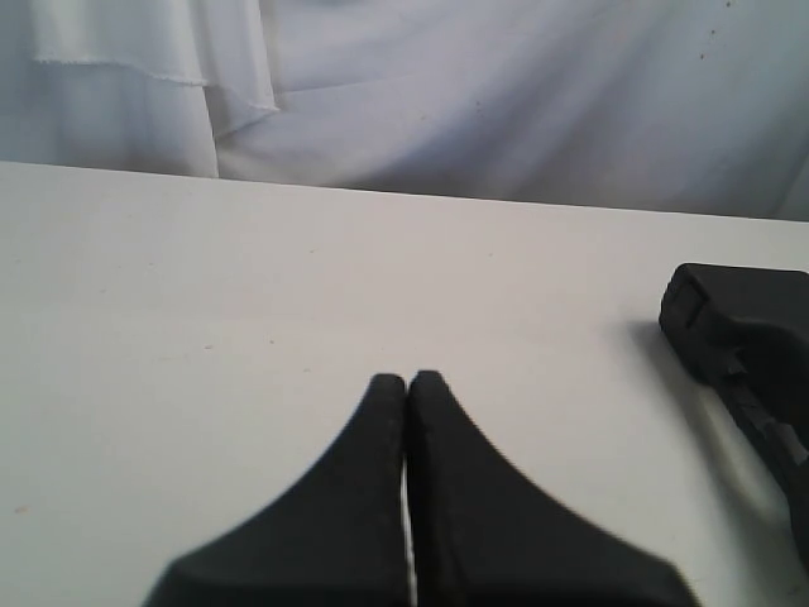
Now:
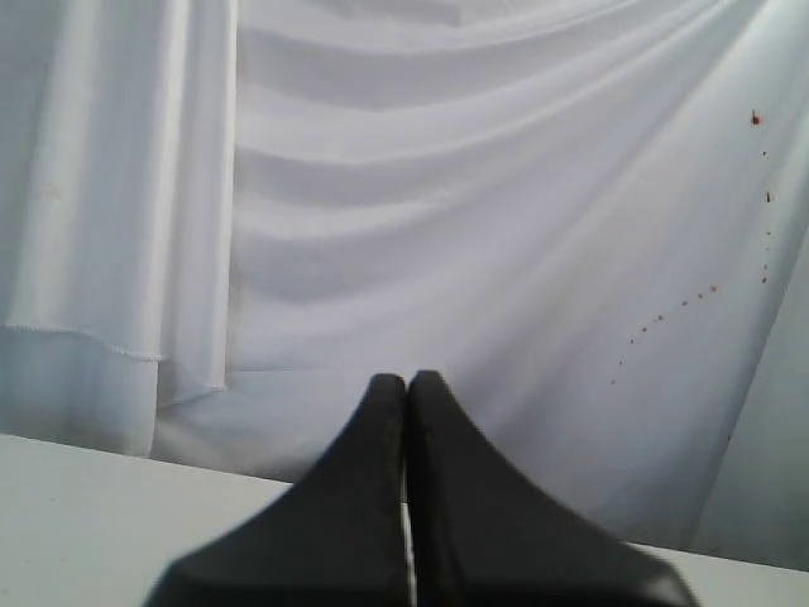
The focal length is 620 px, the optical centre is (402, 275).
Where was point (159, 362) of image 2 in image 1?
[204, 87]
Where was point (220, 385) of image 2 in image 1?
[271, 105]
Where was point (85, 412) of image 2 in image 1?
[145, 146]
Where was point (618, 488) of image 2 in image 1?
[699, 173]
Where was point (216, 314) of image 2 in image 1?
[251, 25]
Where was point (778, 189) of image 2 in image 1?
out of view
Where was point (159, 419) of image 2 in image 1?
[220, 148]
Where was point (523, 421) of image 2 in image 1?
[598, 113]
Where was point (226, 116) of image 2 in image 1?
out of view
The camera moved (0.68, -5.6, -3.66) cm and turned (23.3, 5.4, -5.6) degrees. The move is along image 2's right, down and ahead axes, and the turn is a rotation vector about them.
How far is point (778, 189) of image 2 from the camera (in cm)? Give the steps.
Match in image 1: out of view, so can't triangulate
Depth ≈ 91.0 cm
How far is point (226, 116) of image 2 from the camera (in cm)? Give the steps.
Match in image 1: out of view, so can't triangulate
Depth ≈ 81.8 cm
